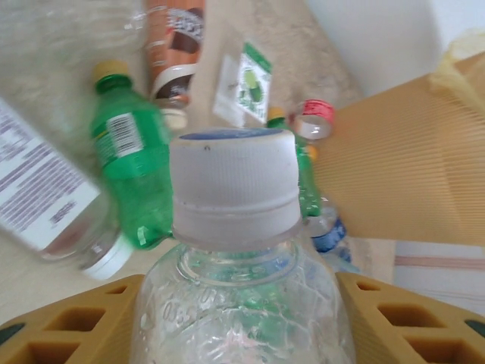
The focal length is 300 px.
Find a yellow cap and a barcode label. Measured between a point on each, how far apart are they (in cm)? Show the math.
Yellow cap: pixel (110, 67), depth ~ 24.6 cm
Barcode label: pixel (122, 127), depth ~ 21.7 cm
Difference in the image plane ~ 5.9 cm
Depth difference = 24.6 - 21.7 = 2.9 cm
Total distance = sqrt(difference in the image plane**2 + depth difference**2) = sqrt(5.9**2 + 2.9**2) = 6.6 cm
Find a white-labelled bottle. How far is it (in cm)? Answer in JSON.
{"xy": [54, 210], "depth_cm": 19.1}
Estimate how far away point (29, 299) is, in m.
0.209
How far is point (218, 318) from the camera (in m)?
0.070
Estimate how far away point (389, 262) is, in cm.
72.8
